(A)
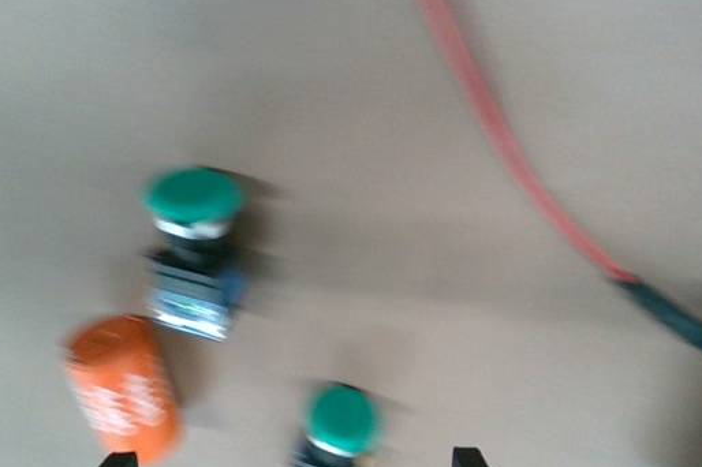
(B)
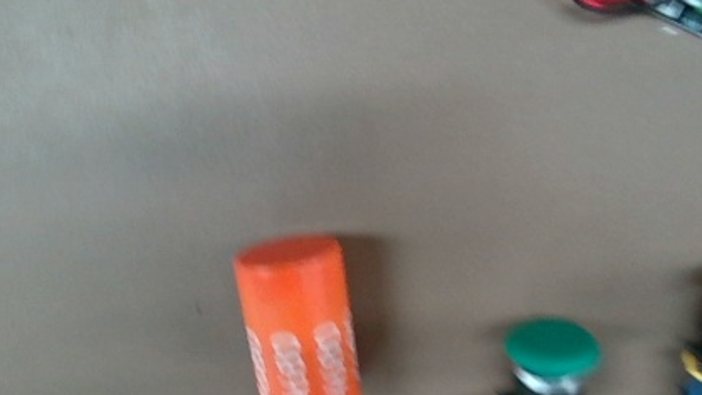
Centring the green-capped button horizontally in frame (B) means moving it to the left.
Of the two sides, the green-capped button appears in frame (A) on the left.
